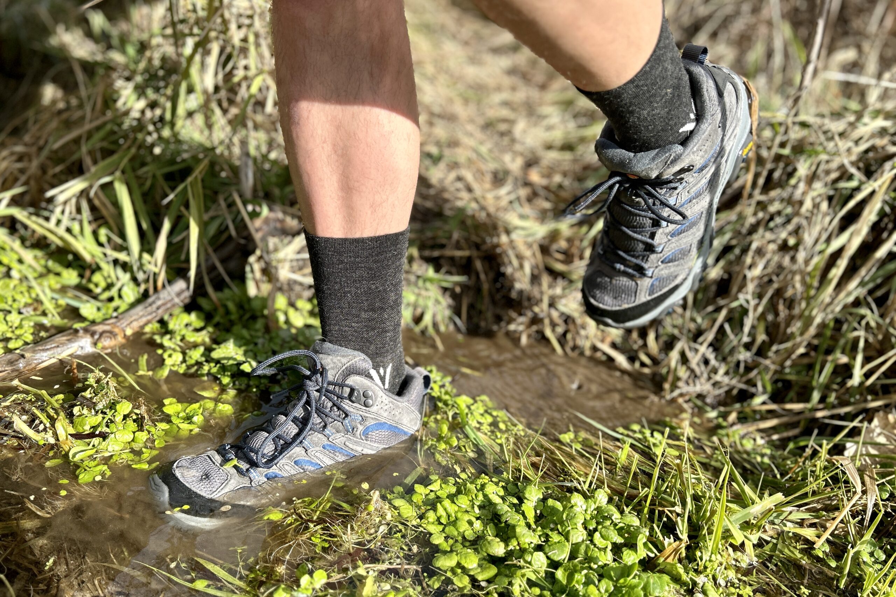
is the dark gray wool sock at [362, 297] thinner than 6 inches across yes
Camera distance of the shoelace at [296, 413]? 27.6 inches
